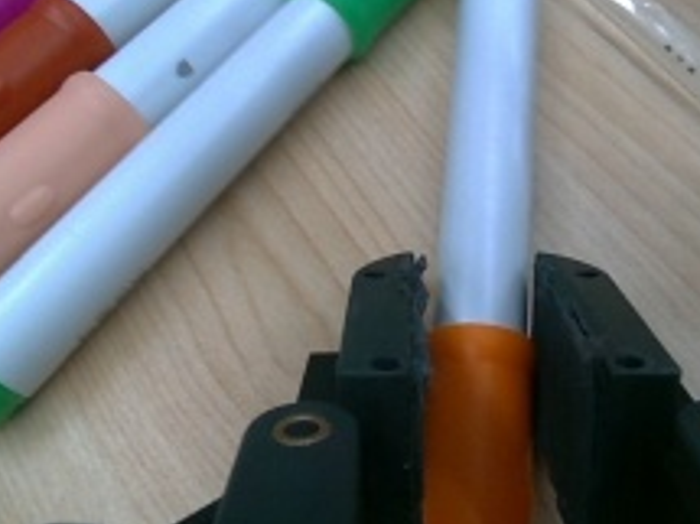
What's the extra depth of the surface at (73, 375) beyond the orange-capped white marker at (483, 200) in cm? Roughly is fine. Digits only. 2
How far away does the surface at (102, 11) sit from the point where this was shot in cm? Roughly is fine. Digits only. 13
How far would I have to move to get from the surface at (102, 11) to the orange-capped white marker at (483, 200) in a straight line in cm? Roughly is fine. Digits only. 8
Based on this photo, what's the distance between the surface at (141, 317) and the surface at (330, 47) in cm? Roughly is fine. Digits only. 6
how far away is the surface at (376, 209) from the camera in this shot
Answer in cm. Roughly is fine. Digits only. 12
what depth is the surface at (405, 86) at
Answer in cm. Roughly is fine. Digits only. 14
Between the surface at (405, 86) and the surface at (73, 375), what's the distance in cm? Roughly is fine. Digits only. 8
